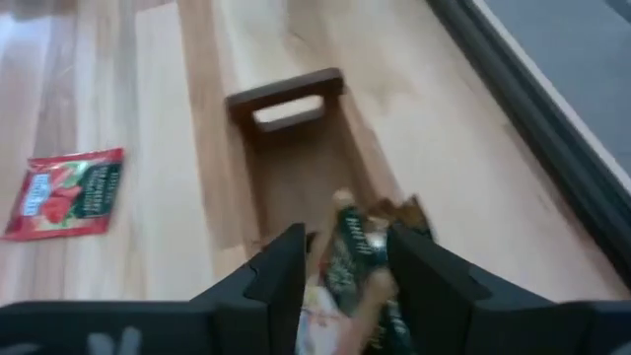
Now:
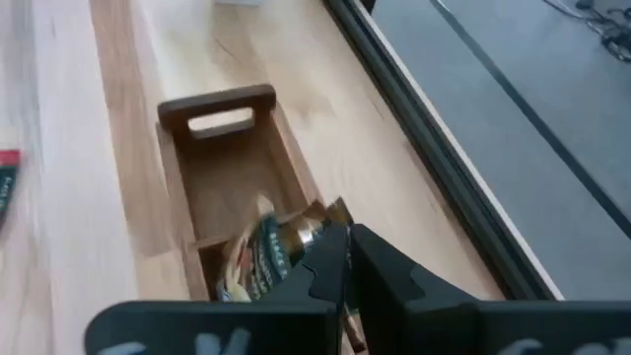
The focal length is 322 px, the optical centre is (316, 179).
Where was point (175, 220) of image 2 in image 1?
[241, 216]
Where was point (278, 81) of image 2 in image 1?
[350, 64]
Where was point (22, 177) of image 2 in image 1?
[125, 173]
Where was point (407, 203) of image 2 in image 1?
[507, 198]
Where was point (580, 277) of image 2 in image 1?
out of view
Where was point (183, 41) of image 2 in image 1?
[258, 32]
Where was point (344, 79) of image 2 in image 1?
[429, 54]
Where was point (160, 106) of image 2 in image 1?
[226, 100]
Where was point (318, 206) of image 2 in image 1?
[387, 205]
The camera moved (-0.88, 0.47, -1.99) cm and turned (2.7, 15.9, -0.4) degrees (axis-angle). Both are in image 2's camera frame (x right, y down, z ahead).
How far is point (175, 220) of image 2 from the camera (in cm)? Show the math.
Match in image 1: (241, 216)
Lens distortion: small
Without the rotation = (241, 216) rotated by (-2.7, -15.9, 0.4) degrees = (136, 236)
Parallax in x = 136 - 175 = -39 px
Pixels from centre = 136 - 316 = -180 px
Depth = (focal length * move right - pixels from centre * move ahead) / parallax = (322 * (-0.88) - (-180) * (-1.99)) / (-39) = (-283.36 - 358.2) / (-39) = -641.56 / (-39) = 16.5 cm
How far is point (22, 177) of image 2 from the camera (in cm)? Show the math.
Match in image 1: (125, 173)
Lens distortion: small
Without the rotation = (125, 173) rotated by (-2.7, -15.9, 0.4) degrees = (-24, 187)
Parallax in x = -24 - 22 = -46 px
Pixels from centre = -24 - 316 = -340 px
Depth = (focal length * move right - pixels from centre * move ahead) / parallax = (322 * (-0.88) - (-340) * (-1.99)) / (-46) = (-283.36 - 676.6) / (-46) = -959.96 / (-46) = 20.9 cm
